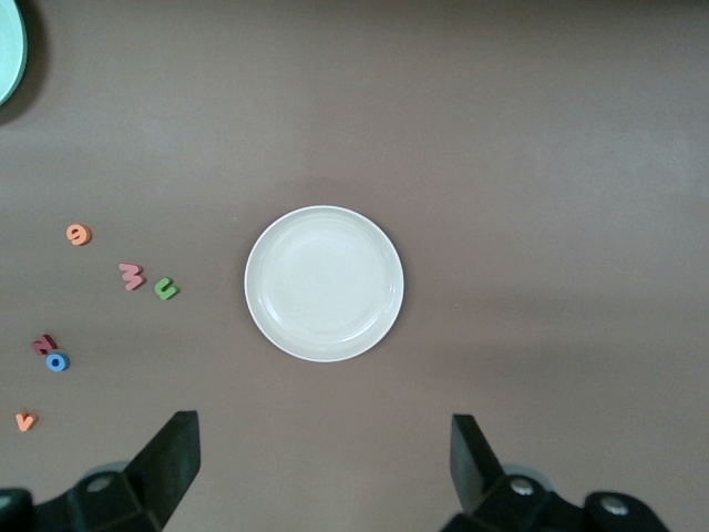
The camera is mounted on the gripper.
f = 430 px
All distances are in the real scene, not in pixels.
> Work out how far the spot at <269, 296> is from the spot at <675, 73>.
56.7 cm
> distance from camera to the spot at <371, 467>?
59.6 cm
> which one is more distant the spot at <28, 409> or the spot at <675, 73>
the spot at <28, 409>
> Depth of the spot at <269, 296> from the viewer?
55.4 cm
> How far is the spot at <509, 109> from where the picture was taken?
52.2 cm
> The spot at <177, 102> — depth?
52.7 cm
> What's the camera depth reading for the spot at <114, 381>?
58.5 cm
